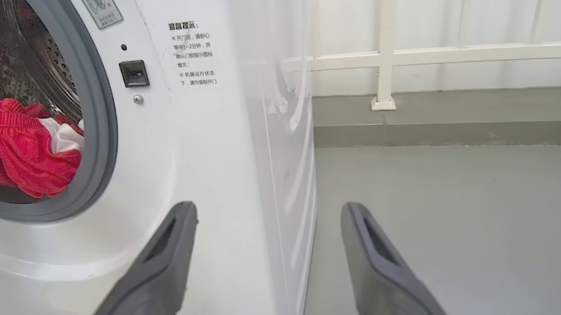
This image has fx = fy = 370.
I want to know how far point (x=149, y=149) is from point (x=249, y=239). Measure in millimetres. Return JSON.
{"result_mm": 123}
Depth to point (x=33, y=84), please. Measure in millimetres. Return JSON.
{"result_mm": 622}
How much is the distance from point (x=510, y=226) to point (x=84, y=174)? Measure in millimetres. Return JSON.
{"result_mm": 741}
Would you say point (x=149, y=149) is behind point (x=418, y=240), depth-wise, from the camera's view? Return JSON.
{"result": false}
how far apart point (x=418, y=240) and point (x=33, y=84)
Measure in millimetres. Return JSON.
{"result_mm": 771}
